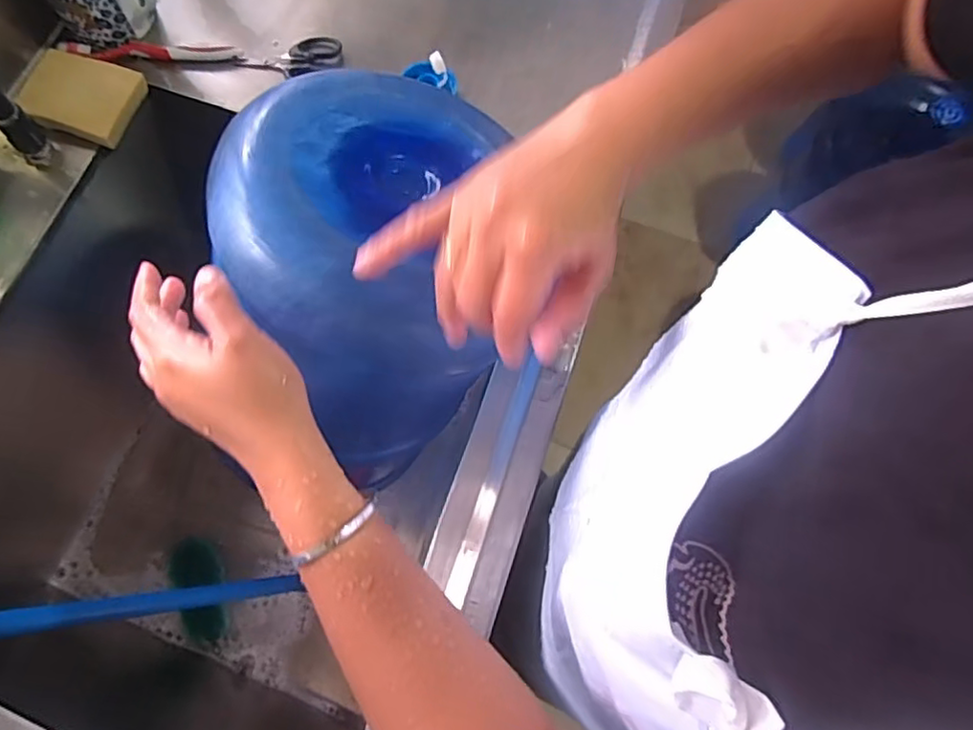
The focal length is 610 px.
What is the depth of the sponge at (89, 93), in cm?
58.5
